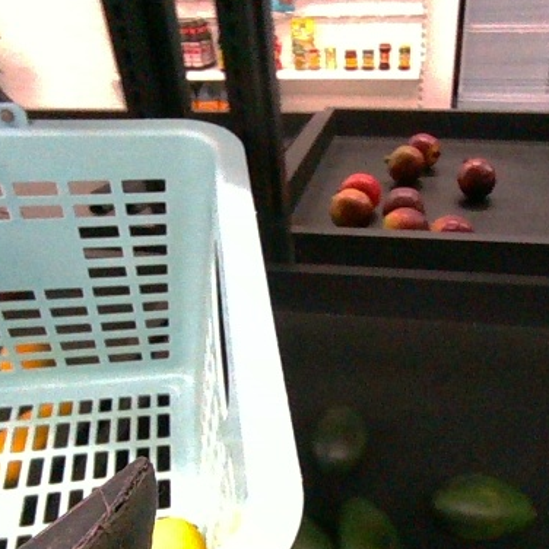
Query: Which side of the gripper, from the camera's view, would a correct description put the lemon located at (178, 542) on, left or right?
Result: left
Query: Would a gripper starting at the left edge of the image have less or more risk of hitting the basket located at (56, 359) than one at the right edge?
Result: more
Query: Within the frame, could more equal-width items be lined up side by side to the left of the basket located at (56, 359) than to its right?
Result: no
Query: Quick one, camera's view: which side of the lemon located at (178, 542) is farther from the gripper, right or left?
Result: left
